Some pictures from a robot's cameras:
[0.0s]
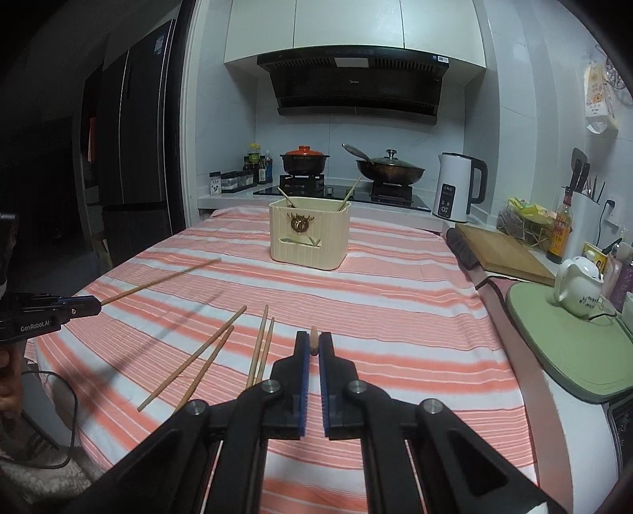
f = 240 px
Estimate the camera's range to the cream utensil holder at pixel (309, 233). 19.3 inches.
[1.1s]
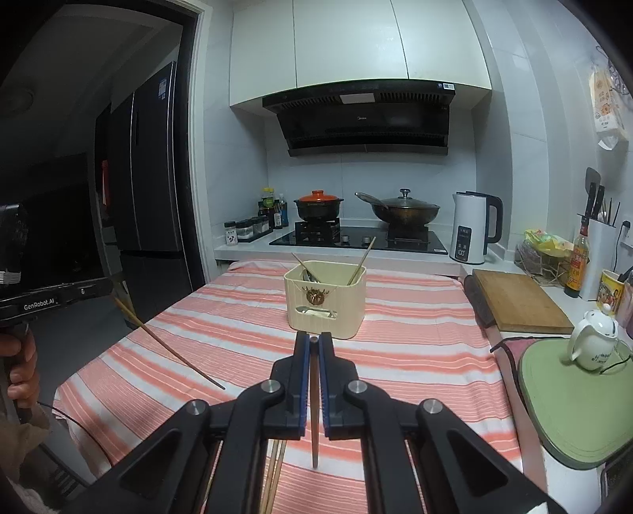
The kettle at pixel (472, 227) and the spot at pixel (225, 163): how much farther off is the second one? 15.5 inches.
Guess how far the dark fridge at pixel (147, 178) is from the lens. 40.3 inches.
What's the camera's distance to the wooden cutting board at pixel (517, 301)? 16.4 inches.
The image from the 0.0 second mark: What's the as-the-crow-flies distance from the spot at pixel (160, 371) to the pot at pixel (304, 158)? 40.7 inches.
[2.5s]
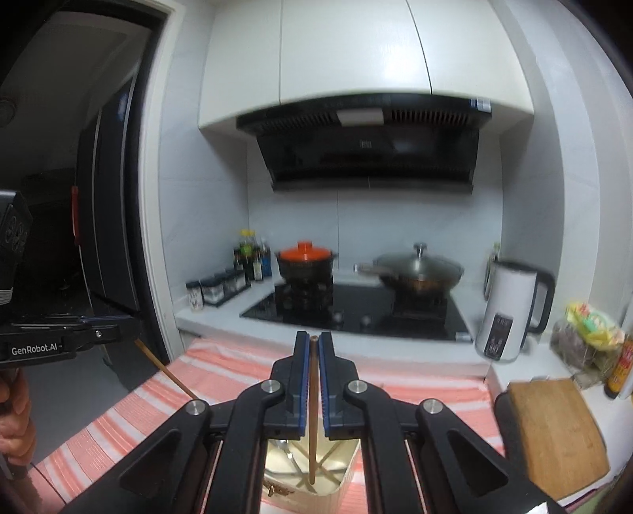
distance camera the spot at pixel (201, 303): 33.3 inches.
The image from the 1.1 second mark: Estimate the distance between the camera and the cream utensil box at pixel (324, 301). 19.2 inches.
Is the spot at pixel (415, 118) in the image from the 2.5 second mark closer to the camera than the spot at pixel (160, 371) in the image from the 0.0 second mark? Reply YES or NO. NO.
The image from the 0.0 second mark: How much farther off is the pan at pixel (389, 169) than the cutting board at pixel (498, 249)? 17.3 inches.
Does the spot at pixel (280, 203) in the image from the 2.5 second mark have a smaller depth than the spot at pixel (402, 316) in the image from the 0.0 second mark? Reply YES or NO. NO.
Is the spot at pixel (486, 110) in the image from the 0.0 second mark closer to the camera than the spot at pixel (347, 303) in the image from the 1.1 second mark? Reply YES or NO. NO.
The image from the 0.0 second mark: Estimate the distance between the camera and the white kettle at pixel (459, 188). 27.1 inches.
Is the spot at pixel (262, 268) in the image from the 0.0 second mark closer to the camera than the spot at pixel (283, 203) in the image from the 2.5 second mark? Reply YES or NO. YES.
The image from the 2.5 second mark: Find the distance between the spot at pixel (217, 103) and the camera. 29.2 inches.
